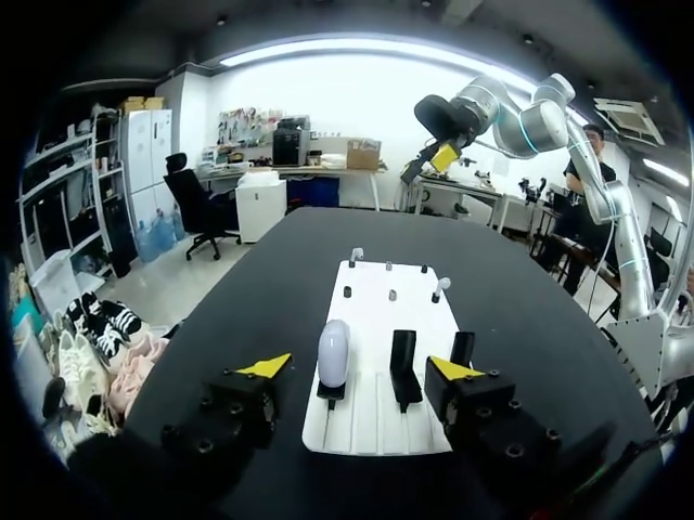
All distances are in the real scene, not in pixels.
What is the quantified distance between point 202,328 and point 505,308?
1.447ft

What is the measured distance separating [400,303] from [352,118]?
3033 millimetres

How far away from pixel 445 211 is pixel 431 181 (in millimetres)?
1101

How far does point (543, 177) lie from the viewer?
2.573 meters

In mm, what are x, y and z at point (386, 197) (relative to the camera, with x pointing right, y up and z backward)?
(325, 1032, -3016)

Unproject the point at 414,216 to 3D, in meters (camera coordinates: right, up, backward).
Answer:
(0.167, 0.183, -0.708)

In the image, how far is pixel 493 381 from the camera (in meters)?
0.067

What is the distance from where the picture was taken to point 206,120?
2431mm

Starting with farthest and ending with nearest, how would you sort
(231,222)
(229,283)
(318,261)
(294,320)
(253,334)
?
1. (231,222)
2. (318,261)
3. (229,283)
4. (294,320)
5. (253,334)

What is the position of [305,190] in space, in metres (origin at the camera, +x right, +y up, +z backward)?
(-0.707, 1.016, -2.621)

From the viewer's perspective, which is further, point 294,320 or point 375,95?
point 375,95

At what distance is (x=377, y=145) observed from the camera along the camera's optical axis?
2.161m

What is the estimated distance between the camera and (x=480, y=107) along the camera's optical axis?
0.304m

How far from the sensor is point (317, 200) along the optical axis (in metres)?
2.756

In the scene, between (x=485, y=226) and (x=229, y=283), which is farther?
(x=485, y=226)

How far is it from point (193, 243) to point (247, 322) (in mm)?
2611

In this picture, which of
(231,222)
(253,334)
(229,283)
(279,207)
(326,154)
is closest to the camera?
(253,334)

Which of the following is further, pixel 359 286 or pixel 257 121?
pixel 257 121

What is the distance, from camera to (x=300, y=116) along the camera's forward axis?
2275 mm

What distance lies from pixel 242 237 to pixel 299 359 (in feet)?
7.686

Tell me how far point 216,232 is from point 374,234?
87.11 inches

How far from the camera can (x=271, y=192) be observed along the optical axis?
1.959 meters

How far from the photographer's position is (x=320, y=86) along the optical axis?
2.287 m
